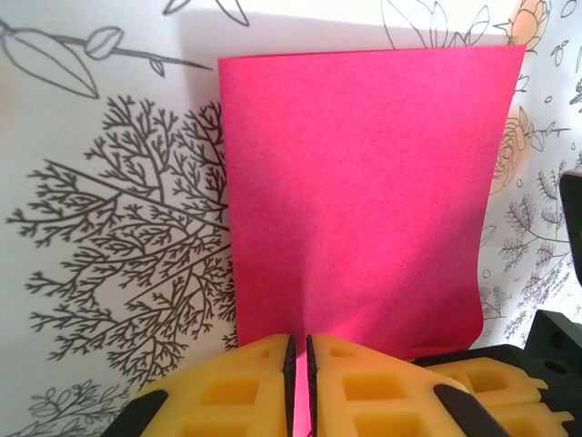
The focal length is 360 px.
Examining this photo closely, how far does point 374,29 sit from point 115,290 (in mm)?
75

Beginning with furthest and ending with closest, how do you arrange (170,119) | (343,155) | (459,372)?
1. (459,372)
2. (343,155)
3. (170,119)

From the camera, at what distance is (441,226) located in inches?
4.30

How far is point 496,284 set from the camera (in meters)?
0.15

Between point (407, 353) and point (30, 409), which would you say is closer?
point (30, 409)

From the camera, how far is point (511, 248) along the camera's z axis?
0.474 ft

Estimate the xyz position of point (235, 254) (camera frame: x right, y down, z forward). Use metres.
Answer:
(-0.012, 0.007, 0.075)

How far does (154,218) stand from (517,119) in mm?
118

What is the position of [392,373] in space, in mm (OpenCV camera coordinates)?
(19, 30, 68)

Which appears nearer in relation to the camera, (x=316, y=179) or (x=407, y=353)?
(x=316, y=179)

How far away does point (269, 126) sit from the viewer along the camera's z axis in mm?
69

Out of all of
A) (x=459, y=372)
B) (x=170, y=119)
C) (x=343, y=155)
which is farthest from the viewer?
(x=459, y=372)

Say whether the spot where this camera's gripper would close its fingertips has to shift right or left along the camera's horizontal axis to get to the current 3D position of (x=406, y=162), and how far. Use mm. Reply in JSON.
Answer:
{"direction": "right", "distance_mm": 27}

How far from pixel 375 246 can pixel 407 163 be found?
2.4cm

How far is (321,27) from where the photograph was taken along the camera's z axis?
7.0 centimetres

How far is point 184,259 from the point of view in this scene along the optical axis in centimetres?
7.0

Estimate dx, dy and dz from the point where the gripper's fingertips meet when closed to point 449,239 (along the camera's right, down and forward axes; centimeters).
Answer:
(4.9, -2.8, 2.1)

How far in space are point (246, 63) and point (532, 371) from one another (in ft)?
0.40

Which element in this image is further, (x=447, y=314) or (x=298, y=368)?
(x=447, y=314)

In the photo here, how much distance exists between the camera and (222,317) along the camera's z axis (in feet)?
0.26

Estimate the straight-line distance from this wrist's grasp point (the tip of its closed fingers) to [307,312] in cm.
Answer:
1.0

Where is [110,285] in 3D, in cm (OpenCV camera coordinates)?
(-3.3, 1.2, 6.4)

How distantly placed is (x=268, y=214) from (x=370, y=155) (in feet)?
0.10

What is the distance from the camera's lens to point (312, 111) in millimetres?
73

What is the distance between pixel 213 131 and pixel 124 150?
0.051 feet

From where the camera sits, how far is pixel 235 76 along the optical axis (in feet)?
0.21

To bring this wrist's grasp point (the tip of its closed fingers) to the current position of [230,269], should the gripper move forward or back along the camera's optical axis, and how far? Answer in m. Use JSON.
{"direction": "back", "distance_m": 0.017}
